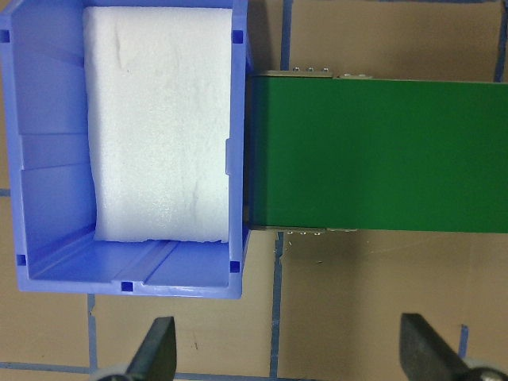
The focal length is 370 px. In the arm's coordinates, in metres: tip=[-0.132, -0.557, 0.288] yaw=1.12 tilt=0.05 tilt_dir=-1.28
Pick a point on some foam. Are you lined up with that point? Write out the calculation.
Foam: pixel (157, 63)
Spot straight below the gripper: (276, 218)
Offset right in the image ≈ -0.127 m
Offset up in the image ≈ 0.162 m
Image right, in the arm's axes = (cos(yaw), sin(yaw)) = (cos(1.12), sin(1.12)) = (0.436, 0.900)
Image up, in the arm's axes = (-sin(yaw), cos(yaw)) = (-0.900, 0.436)
Move = offset right × image right + offset up × image up = -0.127 × (0.436, 0.900) + 0.162 × (-0.900, 0.436) = (-0.201, -0.044) m
Goal = tip + move = (-0.132, -0.557) + (-0.201, -0.044) = (-0.333, -0.601) m
Length of the move = √((-0.201)² + (-0.044)²) = 0.206 m
Lined up (within 0.02 m)? 0.206 ≥ 0.02, so no
